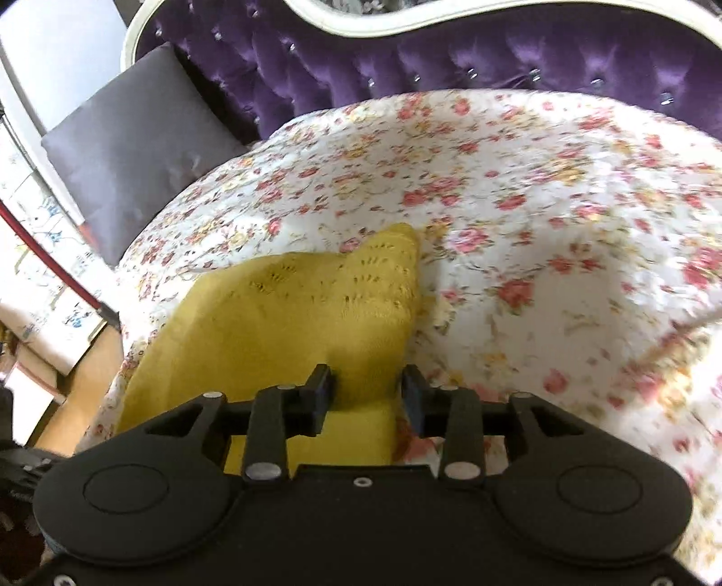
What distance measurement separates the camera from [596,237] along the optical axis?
0.188 metres

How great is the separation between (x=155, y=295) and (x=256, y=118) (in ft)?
1.599

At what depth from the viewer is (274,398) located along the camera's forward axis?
87mm

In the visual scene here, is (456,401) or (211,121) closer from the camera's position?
(456,401)

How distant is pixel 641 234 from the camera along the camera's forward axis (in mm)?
184

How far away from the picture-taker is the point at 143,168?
1.651ft

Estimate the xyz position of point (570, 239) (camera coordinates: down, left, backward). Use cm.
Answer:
(-3.9, -13.9, -19.6)

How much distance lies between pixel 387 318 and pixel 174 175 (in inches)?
23.02

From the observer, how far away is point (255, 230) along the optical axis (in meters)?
0.356

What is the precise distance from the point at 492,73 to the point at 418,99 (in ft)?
0.375

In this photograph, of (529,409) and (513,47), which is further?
(513,47)

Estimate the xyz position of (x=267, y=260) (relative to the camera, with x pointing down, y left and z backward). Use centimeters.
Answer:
(-2.9, 7.9, -26.6)

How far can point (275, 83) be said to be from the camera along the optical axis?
57.9cm

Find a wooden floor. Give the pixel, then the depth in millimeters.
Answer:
(81, 383), 922 millimeters

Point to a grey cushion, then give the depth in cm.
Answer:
(131, 144), 48.1 cm

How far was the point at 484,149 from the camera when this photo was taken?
313 mm

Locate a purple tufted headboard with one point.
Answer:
[451,59]

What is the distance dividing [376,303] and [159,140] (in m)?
0.602

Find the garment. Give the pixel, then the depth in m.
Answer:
(293, 307), 0.215 m

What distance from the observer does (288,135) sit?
0.553m

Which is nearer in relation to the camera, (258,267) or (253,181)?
(258,267)
